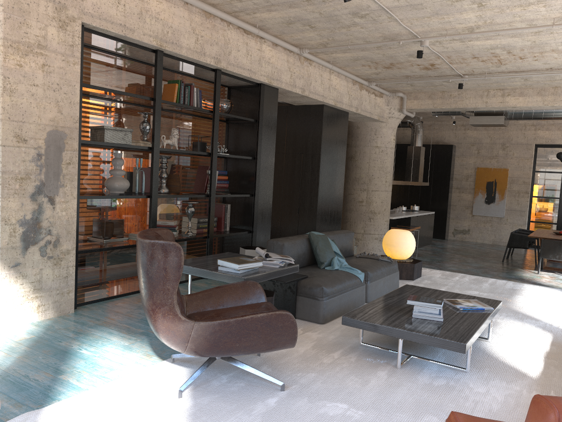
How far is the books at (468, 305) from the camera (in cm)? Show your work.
Endpoints: (443, 300), (493, 309)
Real size ≈ 43.7 cm
Size in pixels = sqrt((493 - 443)^2 + (309 - 300)^2) = 51 px
Focal length ≈ 490 px
Distance from the camera = focal length * real size / size in pixels = 490 * 43.7 / 51 = 419.9 cm
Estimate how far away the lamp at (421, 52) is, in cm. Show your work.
Endpoints: (425, 39), (419, 58)
Real size ≈ 25.5 cm
Size in pixels = sqrt((425 - 419)^2 + (58 - 39)^2) = 20 px
Distance from the camera = focal length * real size / size in pixels = 490 * 25.5 / 20 = 624.8 cm
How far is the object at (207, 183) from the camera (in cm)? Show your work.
Endpoints: (209, 169), (207, 194)
Real size ≈ 32.1 cm
Size in pixels = sqrt((209 - 207)^2 + (194 - 169)^2) = 25 px
Distance from the camera = focal length * real size / size in pixels = 490 * 32.1 / 25 = 629.2 cm
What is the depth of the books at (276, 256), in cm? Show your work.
Endpoints: (255, 251), (294, 263)
Real size ≈ 36.0 cm
Size in pixels = sqrt((294 - 255)^2 + (263 - 251)^2) = 41 px
Distance from the camera = focal length * real size / size in pixels = 490 * 36.0 / 41 = 430.2 cm
